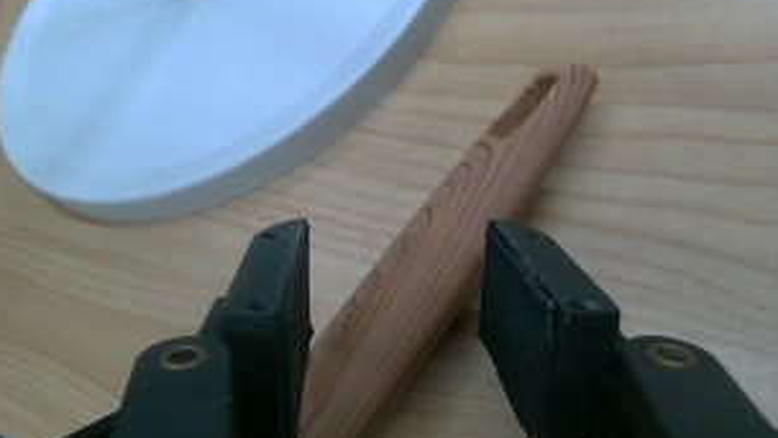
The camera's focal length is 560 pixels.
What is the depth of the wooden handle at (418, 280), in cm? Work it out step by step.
True span ≈ 2.0 cm
Edges: (384, 254), (457, 309)
Span in the image = √((457 − 384)² + (309 − 254)²) = 91 px
Depth = focal length × true span ÷ span in the image = 560 × 2.0 ÷ 91 = 12.3 cm
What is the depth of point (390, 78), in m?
0.165
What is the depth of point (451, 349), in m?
0.127
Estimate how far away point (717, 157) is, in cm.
12.3
